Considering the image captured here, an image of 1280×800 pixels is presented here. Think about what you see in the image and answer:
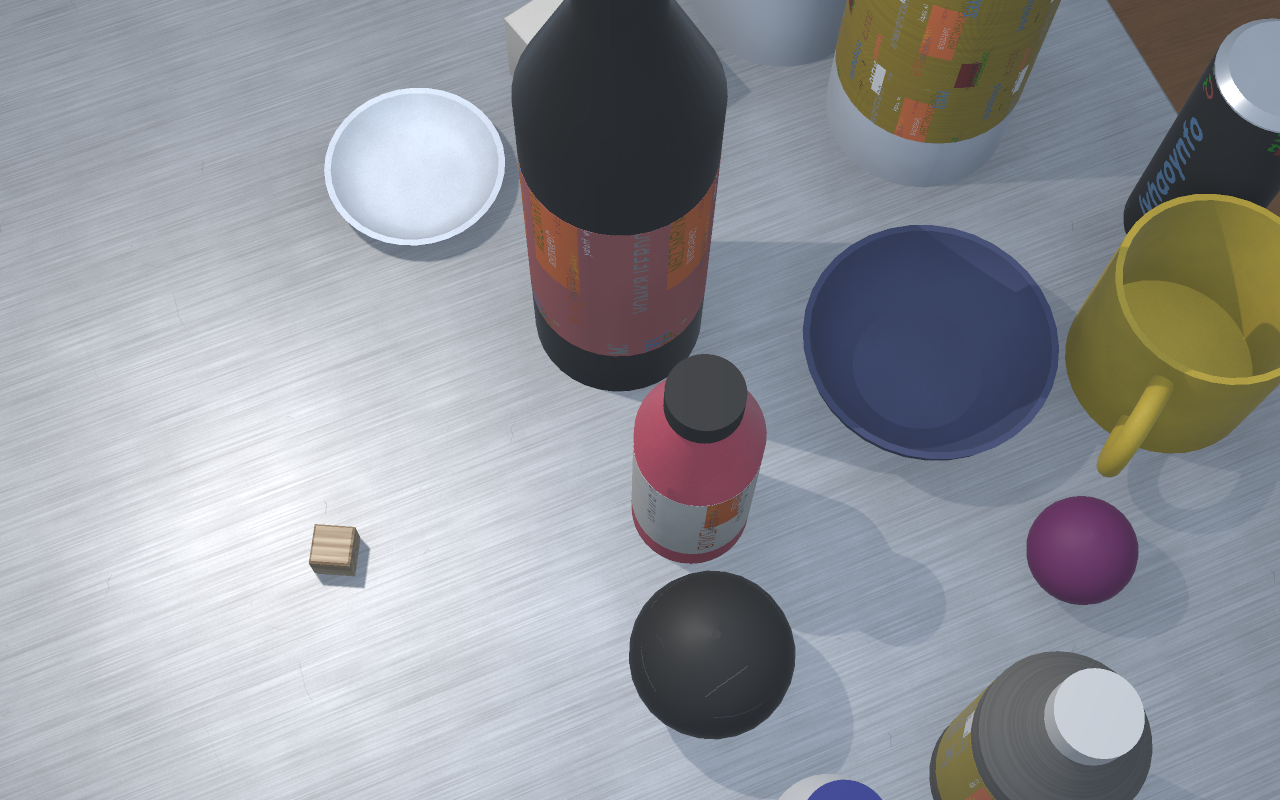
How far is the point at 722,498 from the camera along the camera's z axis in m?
0.622

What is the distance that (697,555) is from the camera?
2.259ft

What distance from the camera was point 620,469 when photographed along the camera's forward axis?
715 millimetres

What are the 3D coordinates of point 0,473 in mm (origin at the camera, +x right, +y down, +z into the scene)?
(-280, 32, 710)

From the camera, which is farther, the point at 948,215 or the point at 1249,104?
the point at 948,215

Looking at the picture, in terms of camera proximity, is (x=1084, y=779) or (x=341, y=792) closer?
(x=1084, y=779)

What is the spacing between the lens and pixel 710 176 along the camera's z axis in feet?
1.931

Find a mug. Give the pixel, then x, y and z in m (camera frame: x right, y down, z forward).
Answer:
(1191, 315), at (0.252, -0.039, 0.742)

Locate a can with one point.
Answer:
(1222, 129)

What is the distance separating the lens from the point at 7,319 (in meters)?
0.738

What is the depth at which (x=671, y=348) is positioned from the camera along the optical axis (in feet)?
2.307

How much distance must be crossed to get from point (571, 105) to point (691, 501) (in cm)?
16.5

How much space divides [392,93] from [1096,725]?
17.09 inches

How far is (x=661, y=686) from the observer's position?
2.054 feet

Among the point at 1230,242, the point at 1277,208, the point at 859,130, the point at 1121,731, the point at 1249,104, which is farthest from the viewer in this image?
the point at 1277,208

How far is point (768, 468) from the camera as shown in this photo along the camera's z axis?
716mm

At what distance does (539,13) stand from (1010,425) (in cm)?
28.3

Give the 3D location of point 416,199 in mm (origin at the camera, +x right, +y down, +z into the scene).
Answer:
(-104, -94, 759)

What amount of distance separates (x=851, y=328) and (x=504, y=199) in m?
0.174
